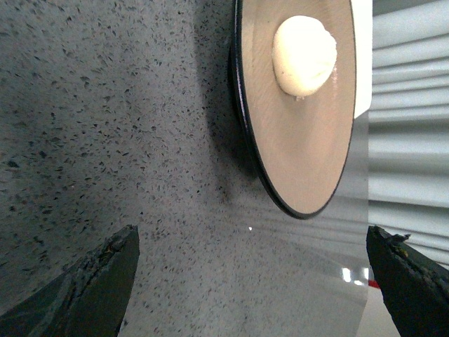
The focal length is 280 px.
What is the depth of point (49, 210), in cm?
11.4
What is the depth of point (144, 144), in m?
0.149
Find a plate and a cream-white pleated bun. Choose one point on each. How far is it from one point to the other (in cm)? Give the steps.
Plate: pixel (298, 140), depth: about 24.9 cm
Cream-white pleated bun: pixel (304, 47), depth: about 18.9 cm
Difference across the image: about 5.8 cm
Depth difference = 24.9 - 18.9 = 6.0 cm
Straight-line distance = sqrt(difference across the image^2 + depth difference^2) = sqrt(5.8^2 + 6.0^2) = 8.3 cm
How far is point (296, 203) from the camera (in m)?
0.198
